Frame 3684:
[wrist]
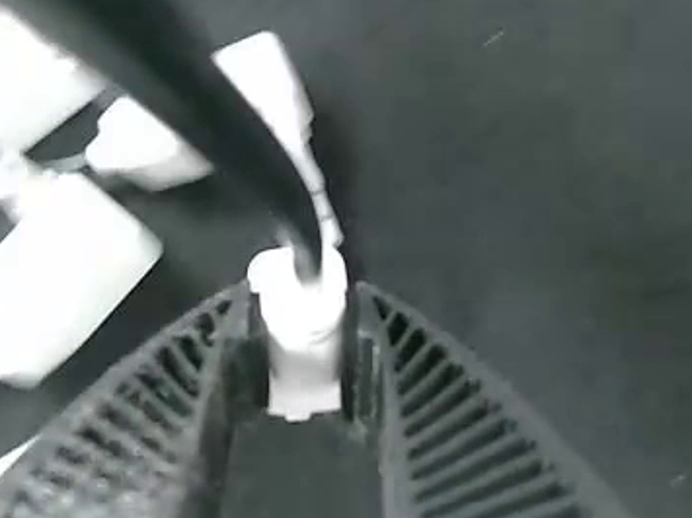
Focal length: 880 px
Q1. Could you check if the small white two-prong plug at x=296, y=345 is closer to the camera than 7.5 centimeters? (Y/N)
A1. N

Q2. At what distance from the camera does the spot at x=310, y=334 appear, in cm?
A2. 12.6 centimeters

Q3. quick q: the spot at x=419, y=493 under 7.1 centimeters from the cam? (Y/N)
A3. N

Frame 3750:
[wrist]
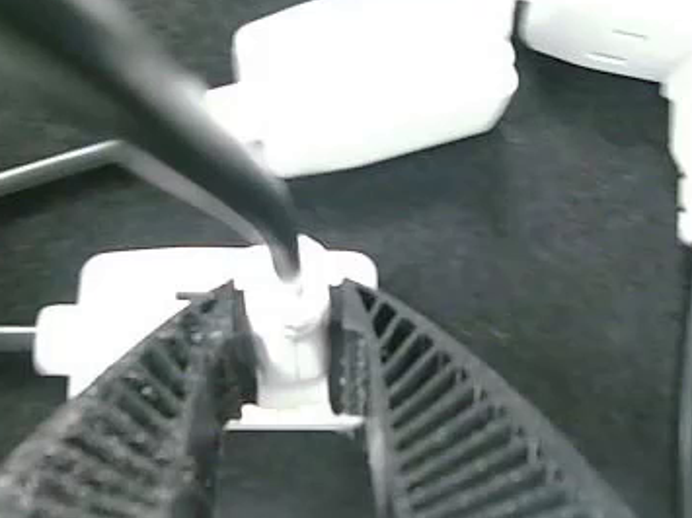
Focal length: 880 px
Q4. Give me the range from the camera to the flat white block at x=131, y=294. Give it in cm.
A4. 14.8 centimeters

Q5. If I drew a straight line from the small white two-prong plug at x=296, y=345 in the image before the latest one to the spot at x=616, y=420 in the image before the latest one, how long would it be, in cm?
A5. 11.4 centimeters

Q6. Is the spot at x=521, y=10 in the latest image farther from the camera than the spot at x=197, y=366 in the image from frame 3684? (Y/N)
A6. Y

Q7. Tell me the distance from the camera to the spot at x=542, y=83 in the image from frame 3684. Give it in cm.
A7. 24.0 centimeters

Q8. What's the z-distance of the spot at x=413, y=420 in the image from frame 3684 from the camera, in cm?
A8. 10.4 centimeters

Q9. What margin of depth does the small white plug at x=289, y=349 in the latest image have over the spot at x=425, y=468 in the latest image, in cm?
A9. 3.2 centimeters

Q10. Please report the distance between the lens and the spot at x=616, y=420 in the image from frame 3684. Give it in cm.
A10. 21.3 centimeters

